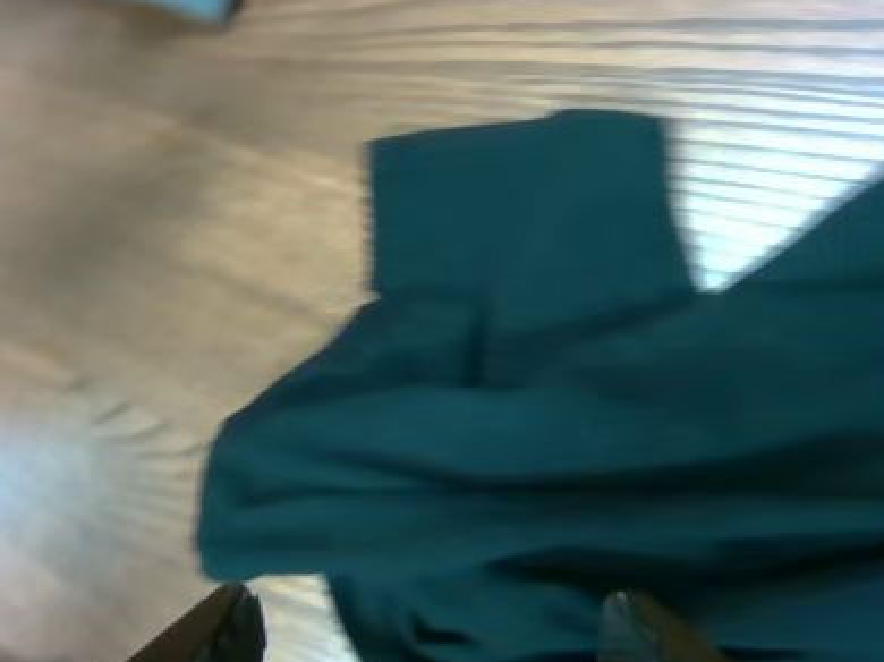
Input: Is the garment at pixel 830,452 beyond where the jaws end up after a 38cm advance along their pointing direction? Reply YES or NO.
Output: NO
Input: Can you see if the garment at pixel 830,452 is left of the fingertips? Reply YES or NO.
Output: NO
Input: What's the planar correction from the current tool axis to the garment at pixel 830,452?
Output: right: 15.4cm; down: 7.9cm
